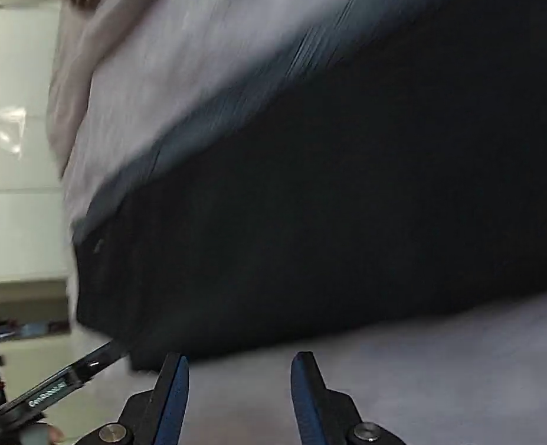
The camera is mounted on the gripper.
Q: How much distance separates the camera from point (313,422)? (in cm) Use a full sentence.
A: Relative to the camera, point (313,422) sits at a depth of 8.0 centimetres.
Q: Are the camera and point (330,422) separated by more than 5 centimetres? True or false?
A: true
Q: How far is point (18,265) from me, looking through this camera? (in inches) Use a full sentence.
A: The distance from the camera to point (18,265) is 51.2 inches.
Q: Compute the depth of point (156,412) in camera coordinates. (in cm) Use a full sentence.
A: In camera coordinates, point (156,412) has a depth of 7.9 centimetres.
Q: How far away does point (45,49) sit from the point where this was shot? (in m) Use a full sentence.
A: In camera coordinates, point (45,49) has a depth of 1.455 metres.
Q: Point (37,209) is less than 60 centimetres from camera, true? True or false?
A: false
